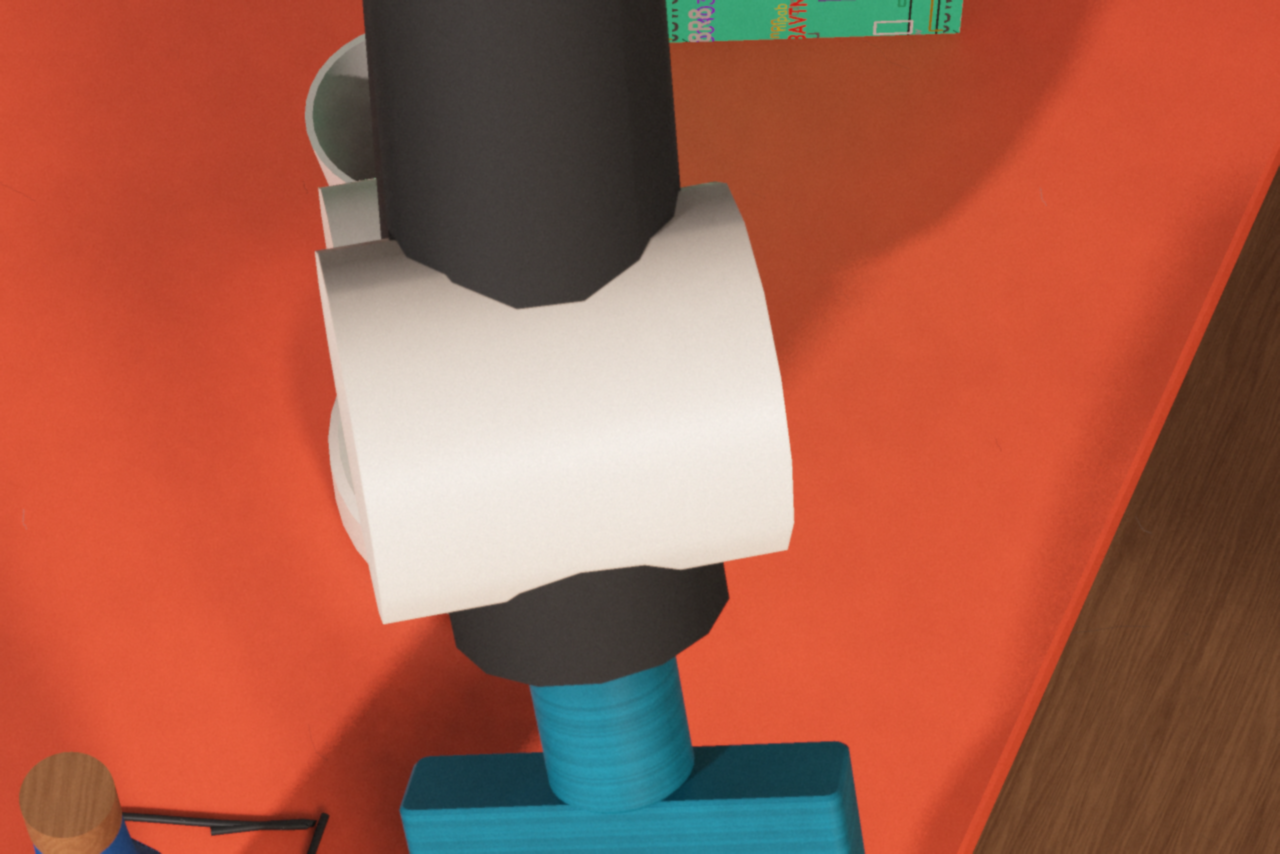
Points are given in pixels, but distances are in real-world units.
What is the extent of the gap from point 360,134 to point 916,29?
0.250m

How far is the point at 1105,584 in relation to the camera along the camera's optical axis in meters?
2.200

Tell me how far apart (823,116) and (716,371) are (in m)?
0.597

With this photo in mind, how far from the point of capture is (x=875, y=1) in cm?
157.8

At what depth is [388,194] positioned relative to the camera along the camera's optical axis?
3.353 ft

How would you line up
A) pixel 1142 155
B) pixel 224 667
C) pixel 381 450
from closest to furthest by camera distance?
pixel 381 450, pixel 224 667, pixel 1142 155

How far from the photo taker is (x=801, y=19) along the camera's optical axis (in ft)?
5.206

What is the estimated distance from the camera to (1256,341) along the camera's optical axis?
2292 mm

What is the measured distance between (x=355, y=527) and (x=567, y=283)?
18.21 inches

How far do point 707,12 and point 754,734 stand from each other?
0.338 meters

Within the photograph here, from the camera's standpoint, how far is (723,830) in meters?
1.093

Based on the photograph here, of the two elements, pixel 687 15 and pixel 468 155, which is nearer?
pixel 468 155

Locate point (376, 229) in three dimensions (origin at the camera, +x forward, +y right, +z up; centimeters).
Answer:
(133.1, -9.5, 7.1)

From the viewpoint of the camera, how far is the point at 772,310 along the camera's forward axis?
4.997ft

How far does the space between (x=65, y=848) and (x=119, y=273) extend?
1.431 feet

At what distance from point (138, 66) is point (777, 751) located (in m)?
0.607

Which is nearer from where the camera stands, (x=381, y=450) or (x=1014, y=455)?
(x=381, y=450)

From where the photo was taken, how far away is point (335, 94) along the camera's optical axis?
4.918ft

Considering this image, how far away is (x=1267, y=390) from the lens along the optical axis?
227.2 centimetres

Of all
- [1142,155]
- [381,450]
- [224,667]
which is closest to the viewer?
[381,450]

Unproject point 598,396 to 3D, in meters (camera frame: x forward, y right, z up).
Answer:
(0.990, -0.011, 0.008)

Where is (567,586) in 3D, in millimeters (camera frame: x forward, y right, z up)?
(1025, -20, -44)
